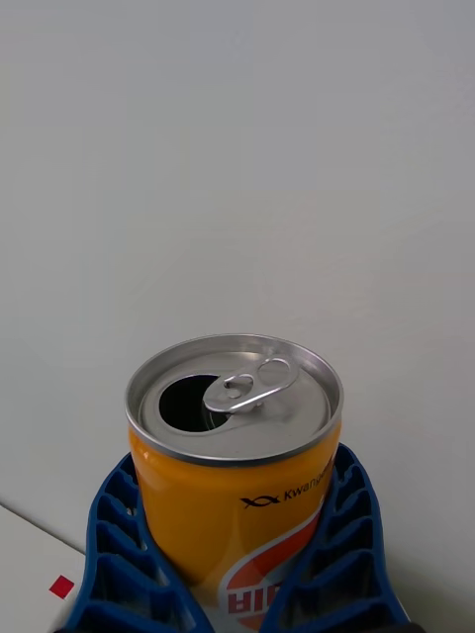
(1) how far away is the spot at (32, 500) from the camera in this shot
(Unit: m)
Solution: around 0.513 m
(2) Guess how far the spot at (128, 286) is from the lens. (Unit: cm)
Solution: around 28.5 cm
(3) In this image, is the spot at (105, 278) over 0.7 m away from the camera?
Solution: no
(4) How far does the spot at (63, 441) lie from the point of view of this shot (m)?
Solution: around 0.405 m
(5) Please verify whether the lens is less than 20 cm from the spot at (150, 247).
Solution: no
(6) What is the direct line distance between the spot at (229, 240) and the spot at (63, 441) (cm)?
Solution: around 29.8 cm
